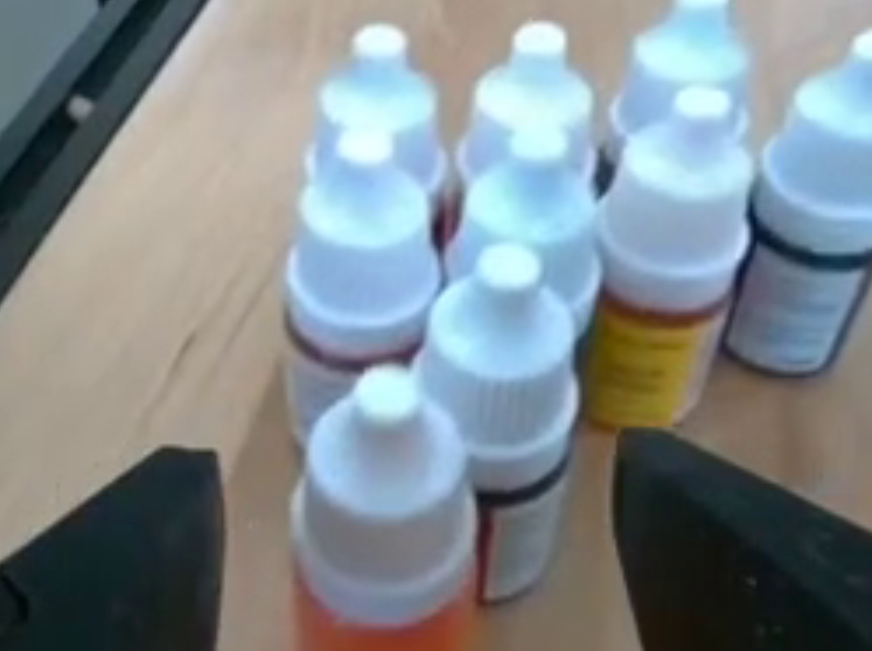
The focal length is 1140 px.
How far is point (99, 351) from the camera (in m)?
0.16
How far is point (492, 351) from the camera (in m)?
0.11
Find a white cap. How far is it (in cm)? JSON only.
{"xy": [383, 498], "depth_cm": 9.8}
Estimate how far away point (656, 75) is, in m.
0.14
